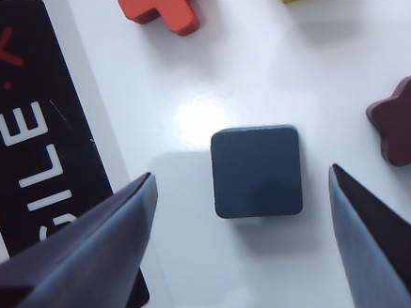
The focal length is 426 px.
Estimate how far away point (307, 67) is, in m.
0.170
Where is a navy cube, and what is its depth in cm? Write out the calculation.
Location: (256, 170)
Edge pixels: (254, 127), (259, 217)
Size in the image = √((259 − 254)² + (217 − 127)²) = 90 px
Real size ≈ 3.4 cm
Distance from the camera = focal length × real size / size in the image = 426 × 3.4 / 90 = 16.1 cm
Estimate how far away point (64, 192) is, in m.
0.217
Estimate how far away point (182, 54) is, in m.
0.173
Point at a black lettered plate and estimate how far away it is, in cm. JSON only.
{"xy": [17, 143], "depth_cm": 21.7}
